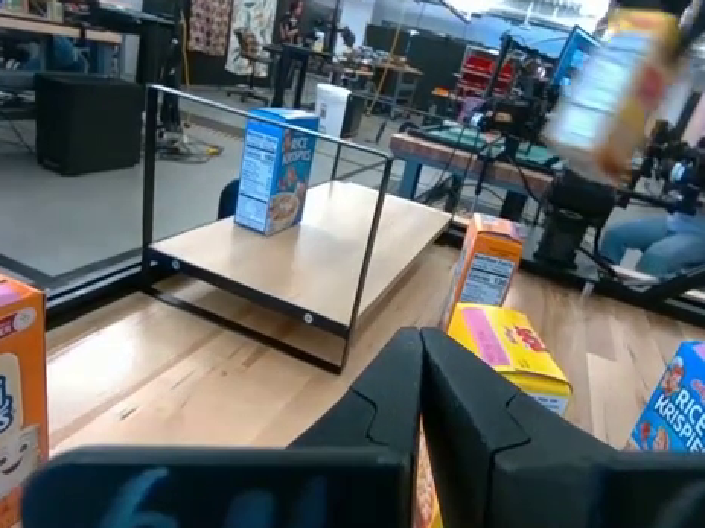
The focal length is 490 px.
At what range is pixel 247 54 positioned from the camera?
3.726 metres

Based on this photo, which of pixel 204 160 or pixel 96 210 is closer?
pixel 96 210

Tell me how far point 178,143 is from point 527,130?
3.192 metres

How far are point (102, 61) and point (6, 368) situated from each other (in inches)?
167.40

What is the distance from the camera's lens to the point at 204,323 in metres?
0.424

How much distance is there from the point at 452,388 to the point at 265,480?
46mm

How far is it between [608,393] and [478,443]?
45.4 centimetres

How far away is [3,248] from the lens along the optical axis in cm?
221.3

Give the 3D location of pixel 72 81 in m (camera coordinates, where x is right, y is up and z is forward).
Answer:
(-1.633, 1.068, 2.958)

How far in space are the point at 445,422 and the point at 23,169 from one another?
3.736 m

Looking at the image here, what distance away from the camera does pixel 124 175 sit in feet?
11.244

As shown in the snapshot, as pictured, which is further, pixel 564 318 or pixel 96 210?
pixel 96 210

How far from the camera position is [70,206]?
9.154 ft

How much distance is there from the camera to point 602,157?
1.212ft

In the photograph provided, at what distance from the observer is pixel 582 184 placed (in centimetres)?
65.1

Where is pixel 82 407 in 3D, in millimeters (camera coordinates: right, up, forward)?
(-166, -88, 311)

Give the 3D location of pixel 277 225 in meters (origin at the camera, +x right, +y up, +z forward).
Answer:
(-0.078, 0.040, 0.525)

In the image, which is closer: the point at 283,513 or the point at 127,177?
the point at 283,513

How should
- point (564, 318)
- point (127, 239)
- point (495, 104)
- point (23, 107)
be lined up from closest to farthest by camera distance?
point (564, 318), point (495, 104), point (127, 239), point (23, 107)

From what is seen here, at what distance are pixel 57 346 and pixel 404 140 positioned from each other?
1578mm

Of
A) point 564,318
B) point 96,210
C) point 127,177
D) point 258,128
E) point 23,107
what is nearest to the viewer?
point 258,128

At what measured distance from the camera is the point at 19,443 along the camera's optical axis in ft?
0.735

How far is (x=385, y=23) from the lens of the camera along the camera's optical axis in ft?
12.310
